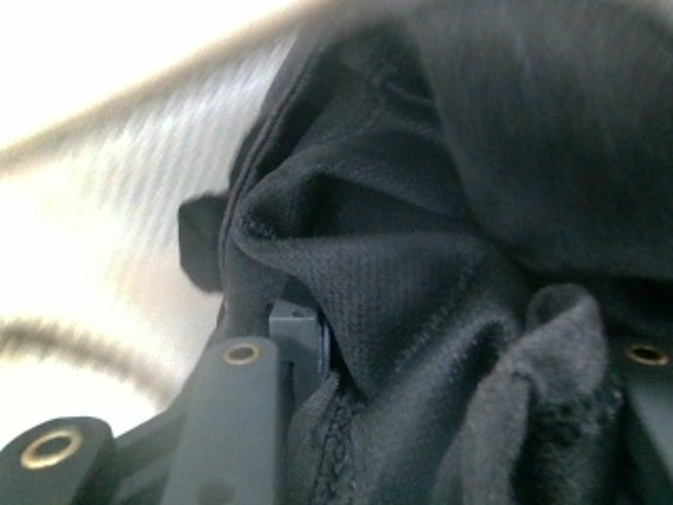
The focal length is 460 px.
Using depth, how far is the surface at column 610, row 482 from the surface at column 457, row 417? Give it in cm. Close to 2.2 centimeters.
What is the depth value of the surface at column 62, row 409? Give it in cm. Roughly 15.4 centimeters.
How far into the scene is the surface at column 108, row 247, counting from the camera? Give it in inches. The camera is 7.6 inches from the surface at column 108, row 247.
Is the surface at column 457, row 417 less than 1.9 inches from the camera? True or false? False
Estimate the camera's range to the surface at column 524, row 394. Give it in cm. Estimated at 5.8 centimeters.
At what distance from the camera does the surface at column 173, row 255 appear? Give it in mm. The depth is 187 millimeters.
